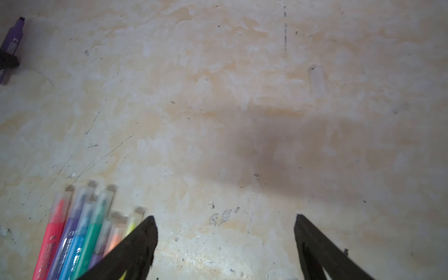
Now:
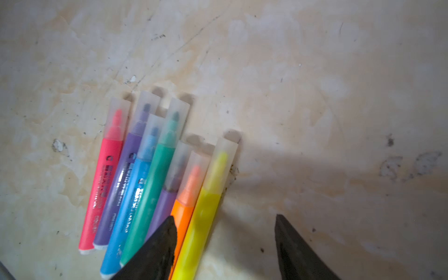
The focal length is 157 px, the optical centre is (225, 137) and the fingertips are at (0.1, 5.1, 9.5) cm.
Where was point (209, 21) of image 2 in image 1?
[126, 138]
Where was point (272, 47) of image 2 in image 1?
[160, 156]
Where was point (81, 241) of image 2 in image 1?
out of view
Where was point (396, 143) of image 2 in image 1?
[215, 206]
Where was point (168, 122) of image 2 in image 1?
[98, 207]
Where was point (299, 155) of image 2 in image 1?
[175, 218]
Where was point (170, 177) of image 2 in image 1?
[98, 245]
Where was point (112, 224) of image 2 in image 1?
out of view
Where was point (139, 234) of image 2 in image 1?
out of view
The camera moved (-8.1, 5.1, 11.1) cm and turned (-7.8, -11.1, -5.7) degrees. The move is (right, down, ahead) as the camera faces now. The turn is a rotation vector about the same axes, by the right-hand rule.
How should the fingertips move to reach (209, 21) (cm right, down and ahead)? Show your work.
Match in image 1: (126, 138)
Lens distortion: small, but non-square pixels can throw off triangulation
Depth by eye ≈ 13.6 cm
Right of the camera ≈ -1.4 cm
Down from the camera ≈ -9.4 cm
Offset = (right, down, depth) - fingertips = (-1.4, -9.4, 13.6) - (0.1, 5.1, 9.5) = (-1.5, -14.5, 4.1) cm
Is that point where the fingertips would close? no
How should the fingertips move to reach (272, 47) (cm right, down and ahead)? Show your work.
Match in image 1: (160, 156)
Lens distortion: small
Without the rotation = (160, 156) rotated by (7.8, 11.1, 5.7) degrees = (193, 129)
Shift in y = 129 - 47 = 82 px
Pixels from centre = 129 - 137 = -8 px
Depth = (focal length · move down - pixels from centre · move ahead) / shift = (157 · 5.1 - (-8) · 11.1) / 82 = (800.7 - (-88.8)) / 82 = 889.5 / 82 = 10.8 cm
Right of the camera ≈ 3.2 cm
Down from the camera ≈ -5.8 cm
Offset = (right, down, depth) - fingertips = (3.2, -5.8, 10.8) - (0.1, 5.1, 9.5) = (3.1, -10.9, 1.3) cm
Is that point where the fingertips would close? no
